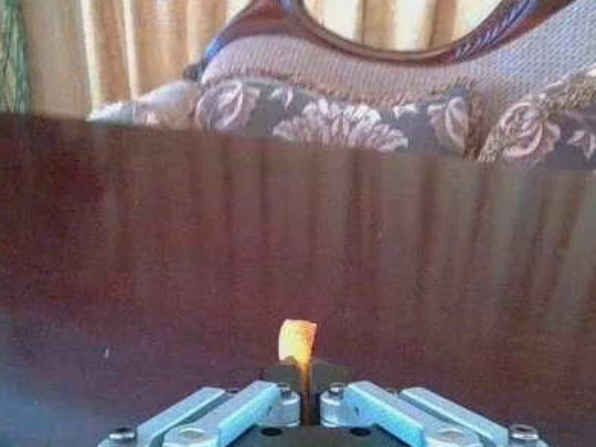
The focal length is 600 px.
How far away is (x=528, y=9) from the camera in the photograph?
1502 millimetres

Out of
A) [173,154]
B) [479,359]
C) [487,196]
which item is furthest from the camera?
[173,154]

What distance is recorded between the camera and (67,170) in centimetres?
45.1

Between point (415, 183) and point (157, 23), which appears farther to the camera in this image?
point (157, 23)

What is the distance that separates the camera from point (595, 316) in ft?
0.936

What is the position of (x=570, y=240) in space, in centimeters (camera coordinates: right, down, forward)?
(15.9, 1.0, 35.3)

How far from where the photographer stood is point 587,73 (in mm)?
1307

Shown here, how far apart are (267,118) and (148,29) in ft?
3.770

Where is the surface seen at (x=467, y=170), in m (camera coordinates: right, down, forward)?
(0.127, -0.040, 0.457)

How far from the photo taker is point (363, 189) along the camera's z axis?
42.0 centimetres

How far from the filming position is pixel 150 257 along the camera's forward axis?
332 millimetres

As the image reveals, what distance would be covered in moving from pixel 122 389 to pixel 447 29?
205.6cm

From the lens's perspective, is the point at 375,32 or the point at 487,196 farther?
the point at 375,32

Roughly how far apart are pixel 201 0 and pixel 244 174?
2.021 m

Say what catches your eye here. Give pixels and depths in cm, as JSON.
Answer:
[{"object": "tabletop", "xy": [173, 264], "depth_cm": 32.3}]

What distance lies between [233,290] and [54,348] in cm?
9.0

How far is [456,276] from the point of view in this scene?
31.6cm

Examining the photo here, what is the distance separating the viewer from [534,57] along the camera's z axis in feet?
4.860
